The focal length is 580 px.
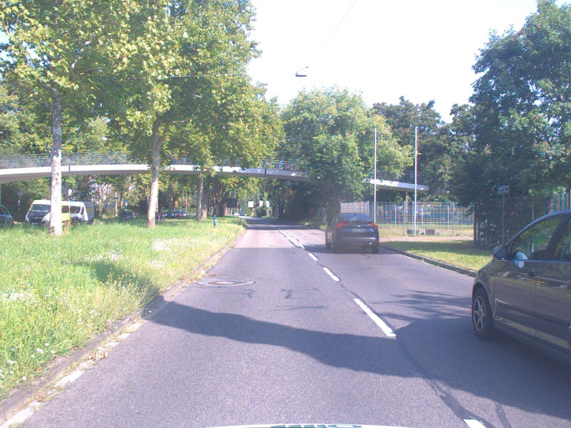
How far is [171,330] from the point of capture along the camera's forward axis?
7311mm

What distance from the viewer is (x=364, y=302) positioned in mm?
9760

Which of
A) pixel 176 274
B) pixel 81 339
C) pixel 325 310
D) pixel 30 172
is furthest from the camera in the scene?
pixel 30 172

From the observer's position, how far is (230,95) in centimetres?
3083

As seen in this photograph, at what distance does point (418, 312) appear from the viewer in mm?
8951

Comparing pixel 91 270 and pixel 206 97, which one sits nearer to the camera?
pixel 91 270

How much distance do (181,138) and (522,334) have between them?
40842mm

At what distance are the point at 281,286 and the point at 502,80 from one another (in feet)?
38.6

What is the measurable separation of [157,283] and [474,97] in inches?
572

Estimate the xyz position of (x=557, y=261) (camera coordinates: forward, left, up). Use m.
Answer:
(5.77, -2.72, -0.46)

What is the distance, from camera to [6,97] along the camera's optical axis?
67.0m

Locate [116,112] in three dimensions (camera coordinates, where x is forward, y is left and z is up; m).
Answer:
(24.20, 7.09, 4.08)

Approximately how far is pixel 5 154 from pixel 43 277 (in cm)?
6040

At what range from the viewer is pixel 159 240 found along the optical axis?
1953 cm

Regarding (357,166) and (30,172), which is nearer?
(357,166)

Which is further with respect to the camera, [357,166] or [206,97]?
[357,166]

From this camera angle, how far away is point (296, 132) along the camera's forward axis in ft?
166

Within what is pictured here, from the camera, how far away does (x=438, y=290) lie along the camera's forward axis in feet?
37.2

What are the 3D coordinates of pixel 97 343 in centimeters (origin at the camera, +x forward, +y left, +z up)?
(628, 205, -134)

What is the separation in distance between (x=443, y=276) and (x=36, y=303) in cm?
982

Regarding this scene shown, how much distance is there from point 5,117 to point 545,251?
70257mm

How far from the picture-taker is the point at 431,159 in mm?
61006

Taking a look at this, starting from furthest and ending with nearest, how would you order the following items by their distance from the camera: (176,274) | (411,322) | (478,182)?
(478,182) > (176,274) > (411,322)
